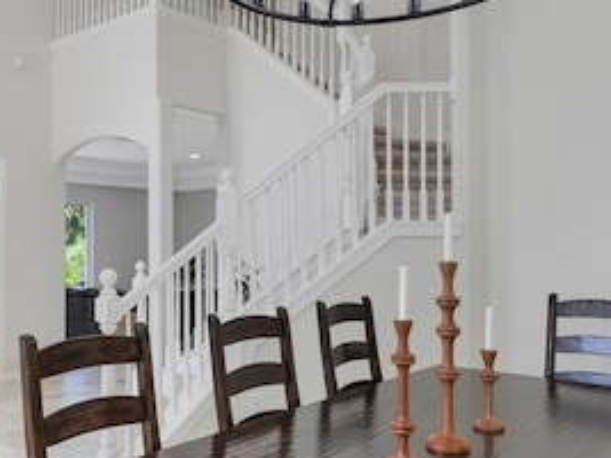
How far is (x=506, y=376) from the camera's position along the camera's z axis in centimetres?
291

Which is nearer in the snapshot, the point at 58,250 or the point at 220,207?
the point at 220,207

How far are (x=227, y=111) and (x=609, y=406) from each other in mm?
4688

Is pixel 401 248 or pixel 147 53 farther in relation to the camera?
pixel 147 53

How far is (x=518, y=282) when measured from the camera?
3983 mm

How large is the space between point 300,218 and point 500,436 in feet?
7.53

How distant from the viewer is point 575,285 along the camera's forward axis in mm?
3818

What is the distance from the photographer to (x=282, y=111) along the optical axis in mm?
6069

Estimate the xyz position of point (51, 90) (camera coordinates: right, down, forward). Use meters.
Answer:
(-2.59, -1.40, 6.81)

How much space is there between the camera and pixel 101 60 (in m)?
6.40

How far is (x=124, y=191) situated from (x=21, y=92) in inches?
245

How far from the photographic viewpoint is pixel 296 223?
4.13m

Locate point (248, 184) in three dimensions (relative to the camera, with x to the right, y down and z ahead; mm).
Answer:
(-555, -406, 6383)

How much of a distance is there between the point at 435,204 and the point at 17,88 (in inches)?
172

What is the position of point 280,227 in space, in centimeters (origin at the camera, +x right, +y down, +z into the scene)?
(-17, 0, 410)

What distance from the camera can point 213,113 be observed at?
637cm

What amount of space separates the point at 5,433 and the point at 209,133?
4735mm

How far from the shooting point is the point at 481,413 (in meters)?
2.27

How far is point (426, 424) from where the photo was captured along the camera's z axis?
7.00ft

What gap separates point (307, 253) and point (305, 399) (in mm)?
894

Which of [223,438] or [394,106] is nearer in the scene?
[223,438]

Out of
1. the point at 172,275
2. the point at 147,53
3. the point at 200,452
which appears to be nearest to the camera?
the point at 200,452

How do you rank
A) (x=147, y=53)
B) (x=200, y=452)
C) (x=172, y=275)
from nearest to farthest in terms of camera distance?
(x=200, y=452)
(x=172, y=275)
(x=147, y=53)
